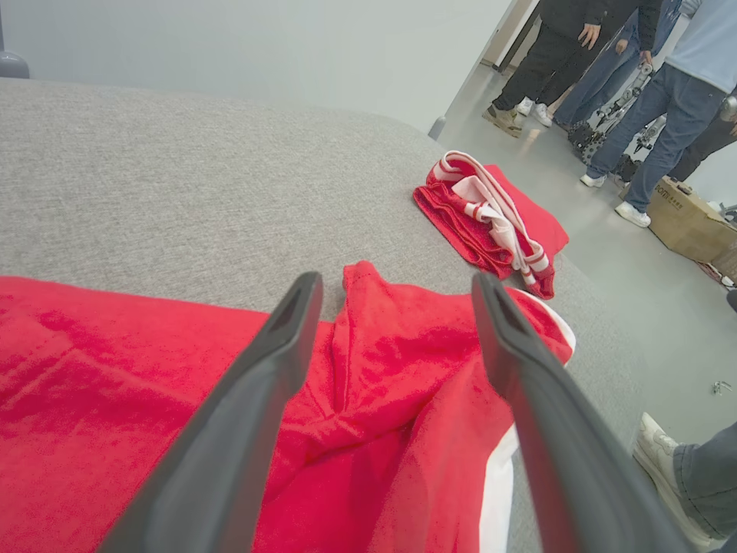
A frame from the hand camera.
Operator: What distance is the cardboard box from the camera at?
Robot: 2.2 m
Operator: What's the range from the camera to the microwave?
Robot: not in frame
